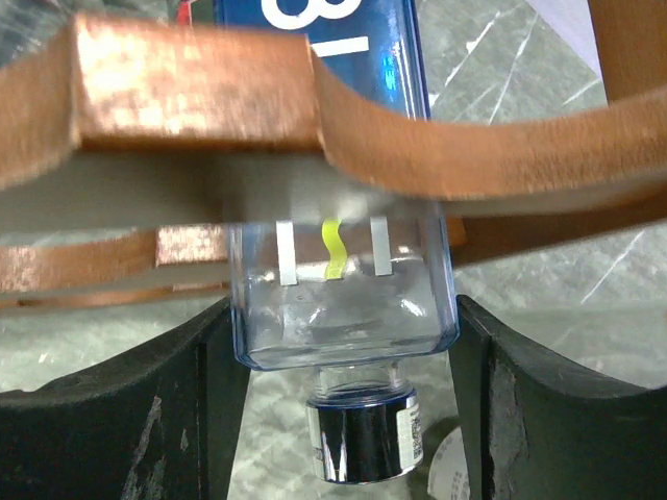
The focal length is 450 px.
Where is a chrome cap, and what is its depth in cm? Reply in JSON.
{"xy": [363, 439], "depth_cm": 10.7}
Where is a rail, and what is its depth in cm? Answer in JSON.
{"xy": [192, 104], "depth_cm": 5.1}
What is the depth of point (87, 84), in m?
0.047
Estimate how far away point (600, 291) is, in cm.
41.3
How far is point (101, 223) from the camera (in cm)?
7.0
